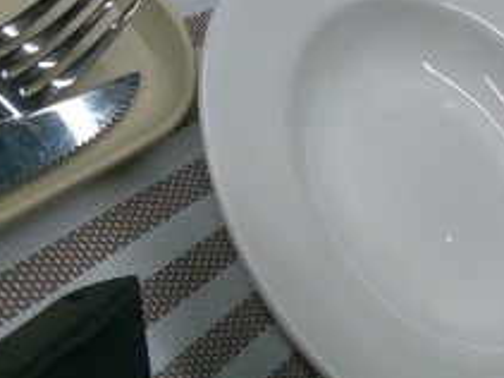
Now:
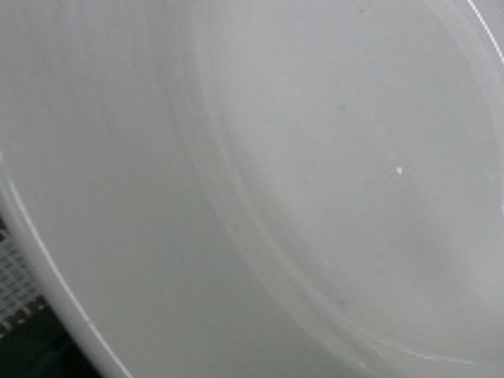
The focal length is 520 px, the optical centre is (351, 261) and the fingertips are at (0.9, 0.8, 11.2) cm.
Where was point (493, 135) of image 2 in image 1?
out of view
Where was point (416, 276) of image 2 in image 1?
[460, 295]
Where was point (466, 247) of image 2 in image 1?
[494, 273]
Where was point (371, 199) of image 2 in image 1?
[423, 246]
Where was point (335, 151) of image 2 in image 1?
[396, 217]
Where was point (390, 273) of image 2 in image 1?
[441, 294]
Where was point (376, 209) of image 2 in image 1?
[427, 252]
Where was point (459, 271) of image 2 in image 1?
[490, 290]
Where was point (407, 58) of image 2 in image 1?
[438, 151]
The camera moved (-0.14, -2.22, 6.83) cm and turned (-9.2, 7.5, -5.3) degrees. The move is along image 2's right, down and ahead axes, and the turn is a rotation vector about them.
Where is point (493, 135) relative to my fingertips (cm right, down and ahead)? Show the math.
Match in image 1: out of view, so can't triangulate
Depth ≈ 16.8 cm
Right of the camera = (x − centre x) × depth / focal length = (493 − 351) × 16.8 / 520 = 4.6 cm
Down from the camera = (y − centre y) × depth / focal length = (135 − 261) × 16.8 / 520 = -4.1 cm
From the fingertips = (right, down, depth) − fingertips = (4.6, -4.1, 16.8) − (0.9, 0.8, 11.2) = (3.7, -4.9, 5.6) cm
Between the fingers? no
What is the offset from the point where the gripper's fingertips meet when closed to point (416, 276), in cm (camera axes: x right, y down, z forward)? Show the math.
Match in image 1: (460, 295)
Lens distortion: small
Without the rotation = (460, 295) rotated by (9.2, -7.5, 5.3) degrees = (391, 218)
Shift in y = 218 − 276 = -58 px
Pixels from centre = 218 − 261 = -43 px
Depth = (focal length × move down − pixels from centre × move ahead) / shift = (520 × (-2.22) − (-43) × 6.83) / (-58) = (-1154.4 − (-293.69)) / (-58) = -860.71 / (-58) = 14.8 cm
Right of the camera = (x − centre x) × depth / focal length = (416 − 351) × 14.8 / 520 = 1.9 cm
Down from the camera = (y − centre y) × depth / focal length = (276 − 261) × 14.8 / 520 = 0.4 cm
From the fingertips = (right, down, depth) − fingertips = (1.9, 0.4, 14.8) − (0.9, 0.8, 11.2) = (1.0, -0.4, 3.6) cm
Between the fingers? no
